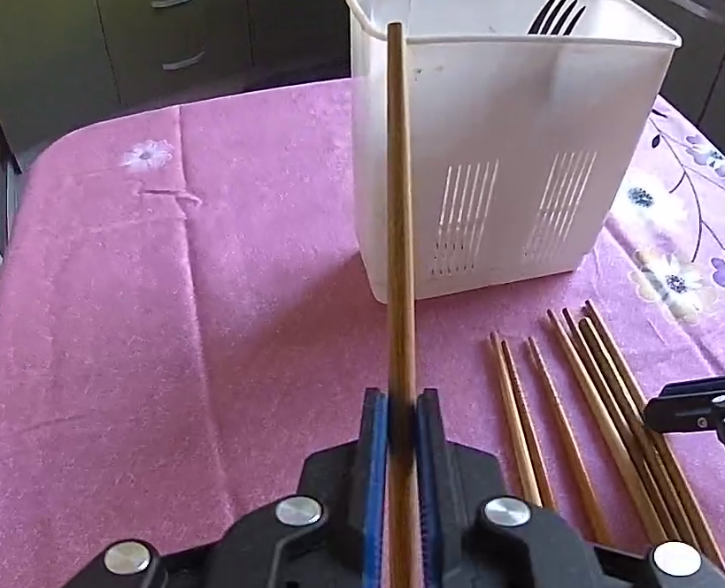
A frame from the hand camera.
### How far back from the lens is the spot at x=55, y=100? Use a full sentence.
The spot at x=55, y=100 appears at a camera distance of 143.9 cm.

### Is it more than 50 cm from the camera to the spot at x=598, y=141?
No.

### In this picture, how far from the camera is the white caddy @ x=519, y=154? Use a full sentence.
From the lens, the white caddy @ x=519, y=154 is about 22.6 cm away.

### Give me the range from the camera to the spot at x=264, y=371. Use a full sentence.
Looking through the camera, the spot at x=264, y=371 is about 27.2 cm away.

